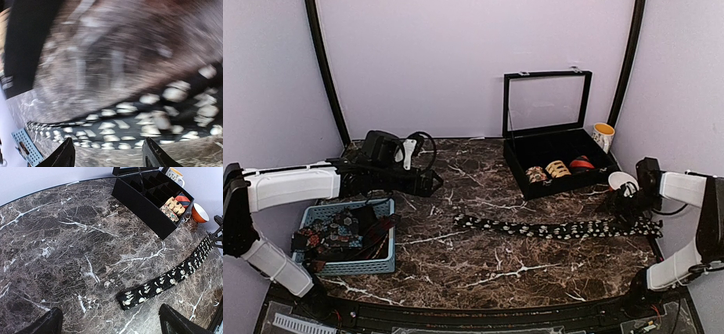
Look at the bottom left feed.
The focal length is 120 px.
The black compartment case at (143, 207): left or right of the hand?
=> Right
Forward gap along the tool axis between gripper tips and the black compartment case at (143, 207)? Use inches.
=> ~12.0 inches
